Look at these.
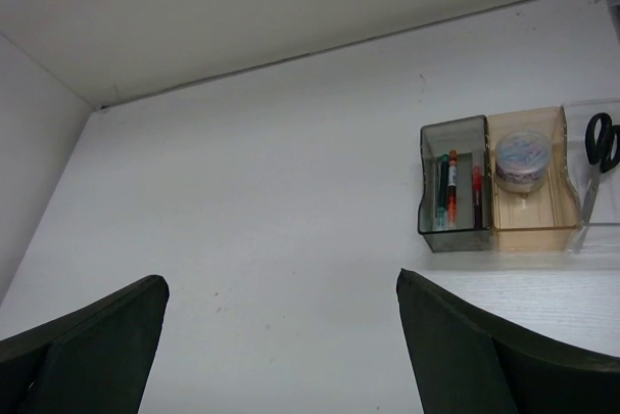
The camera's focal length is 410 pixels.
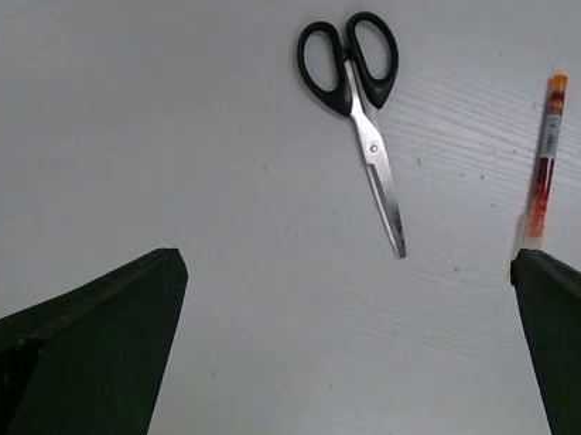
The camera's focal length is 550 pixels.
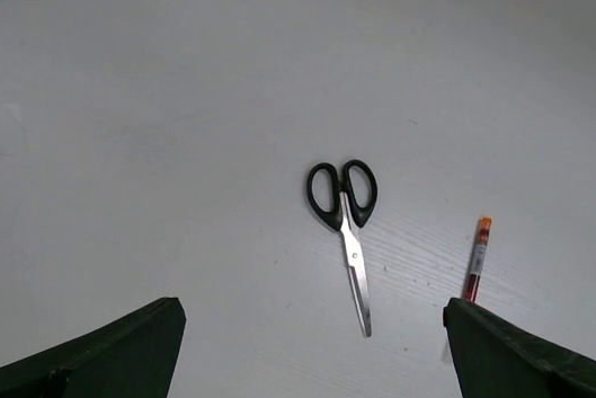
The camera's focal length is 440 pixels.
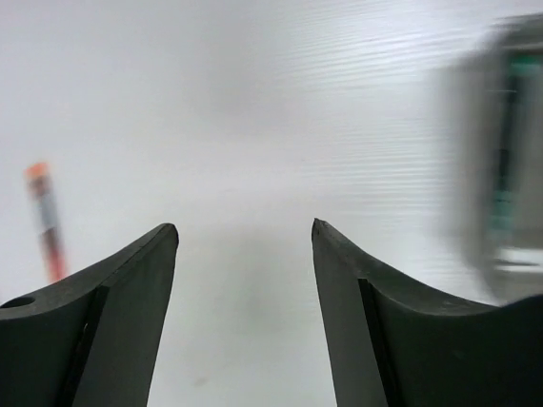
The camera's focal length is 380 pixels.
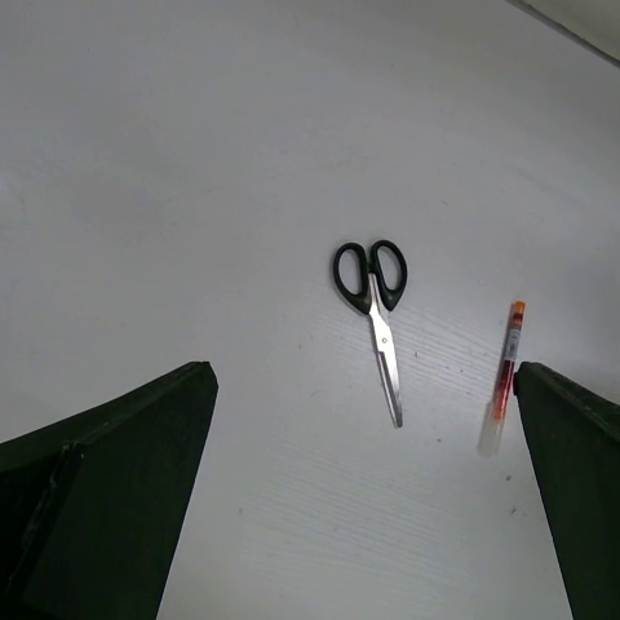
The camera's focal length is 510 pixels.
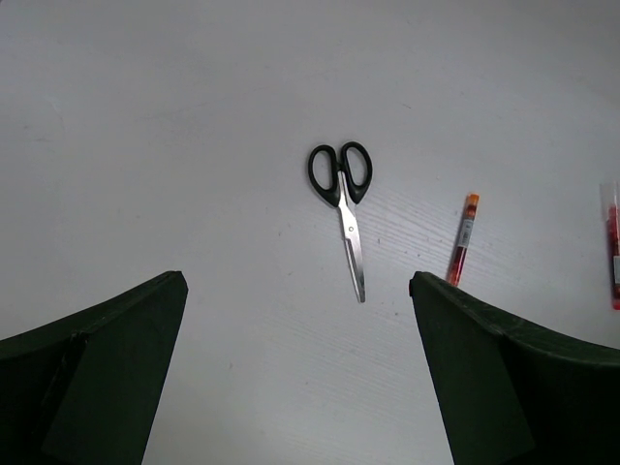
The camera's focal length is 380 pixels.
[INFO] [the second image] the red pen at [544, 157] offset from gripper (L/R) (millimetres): right 122
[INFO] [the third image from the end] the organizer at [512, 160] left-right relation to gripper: right
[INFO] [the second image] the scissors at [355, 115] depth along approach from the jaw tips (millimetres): 179
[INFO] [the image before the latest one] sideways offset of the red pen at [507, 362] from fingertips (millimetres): right 115
